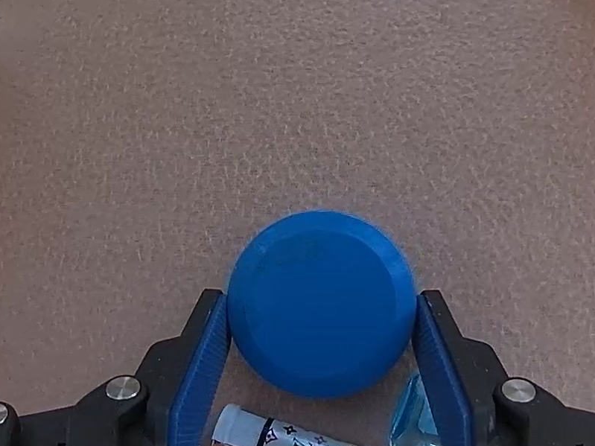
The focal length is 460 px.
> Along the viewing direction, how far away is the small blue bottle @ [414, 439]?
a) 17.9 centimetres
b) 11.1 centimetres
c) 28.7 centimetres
b
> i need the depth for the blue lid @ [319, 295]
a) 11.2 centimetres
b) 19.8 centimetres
a
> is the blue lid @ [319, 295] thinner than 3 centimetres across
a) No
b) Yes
a
